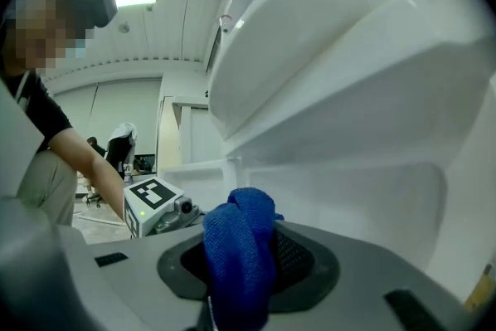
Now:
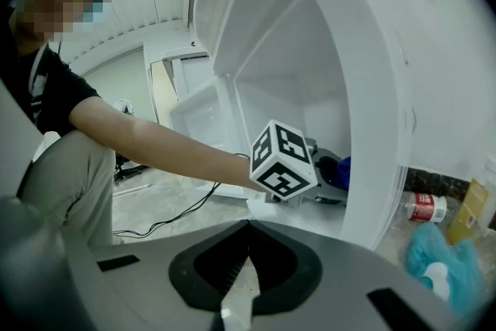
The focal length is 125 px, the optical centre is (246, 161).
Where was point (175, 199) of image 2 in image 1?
hidden
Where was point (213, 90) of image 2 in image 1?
[219, 172]
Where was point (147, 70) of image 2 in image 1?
[159, 102]
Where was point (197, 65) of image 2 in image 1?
[207, 118]
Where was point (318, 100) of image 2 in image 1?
[339, 203]
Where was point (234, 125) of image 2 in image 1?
hidden
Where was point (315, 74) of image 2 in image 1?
[342, 174]
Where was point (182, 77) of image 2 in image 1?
[189, 127]
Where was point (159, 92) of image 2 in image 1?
[165, 127]
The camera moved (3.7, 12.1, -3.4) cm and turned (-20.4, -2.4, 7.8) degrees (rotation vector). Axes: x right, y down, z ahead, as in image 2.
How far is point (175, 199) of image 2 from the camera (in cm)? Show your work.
Match in image 1: hidden, so can't triangulate
Estimated depth: about 58.1 cm
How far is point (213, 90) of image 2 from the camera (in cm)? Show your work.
Match in image 1: (219, 172)
Lens distortion: too large to triangulate
Estimated depth: about 29.9 cm
